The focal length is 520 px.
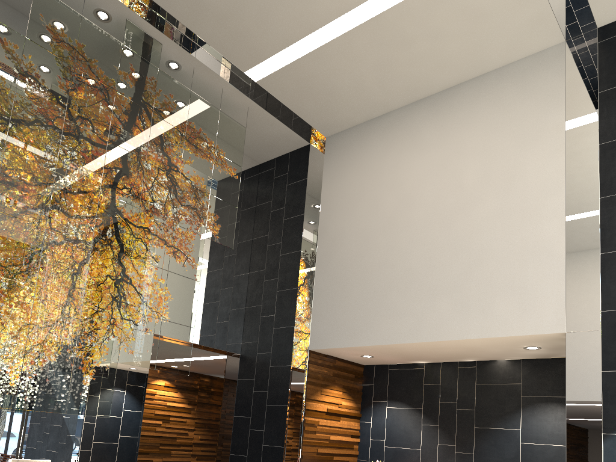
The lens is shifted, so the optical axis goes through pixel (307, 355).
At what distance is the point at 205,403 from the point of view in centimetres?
1100

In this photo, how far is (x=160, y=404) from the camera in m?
10.2

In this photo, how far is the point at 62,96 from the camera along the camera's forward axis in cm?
504

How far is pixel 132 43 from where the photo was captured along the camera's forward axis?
5.65 metres

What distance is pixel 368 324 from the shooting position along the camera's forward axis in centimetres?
645

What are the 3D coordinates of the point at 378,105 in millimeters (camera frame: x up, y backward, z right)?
(3241, -6724, 909)

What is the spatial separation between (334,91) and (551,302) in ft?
12.3

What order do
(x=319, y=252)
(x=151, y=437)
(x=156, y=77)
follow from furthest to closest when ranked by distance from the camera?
1. (x=151, y=437)
2. (x=319, y=252)
3. (x=156, y=77)

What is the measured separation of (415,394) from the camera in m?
7.30

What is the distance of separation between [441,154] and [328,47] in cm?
176

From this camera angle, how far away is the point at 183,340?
19.6 ft

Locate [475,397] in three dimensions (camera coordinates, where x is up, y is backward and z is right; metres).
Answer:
(-0.55, -6.74, 2.18)

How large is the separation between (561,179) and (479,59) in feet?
5.78

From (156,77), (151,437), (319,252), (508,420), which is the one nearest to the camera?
(156,77)

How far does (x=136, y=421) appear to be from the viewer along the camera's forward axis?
6.51 m

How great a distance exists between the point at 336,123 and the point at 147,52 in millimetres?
2599

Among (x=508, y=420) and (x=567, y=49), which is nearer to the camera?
(x=567, y=49)

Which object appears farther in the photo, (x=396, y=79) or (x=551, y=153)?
(x=396, y=79)

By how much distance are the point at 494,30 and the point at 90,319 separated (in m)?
5.09

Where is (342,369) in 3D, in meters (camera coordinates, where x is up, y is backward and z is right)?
(-0.20, -7.54, 0.50)

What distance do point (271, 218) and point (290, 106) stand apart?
1653 millimetres

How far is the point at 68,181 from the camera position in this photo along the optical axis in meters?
5.05
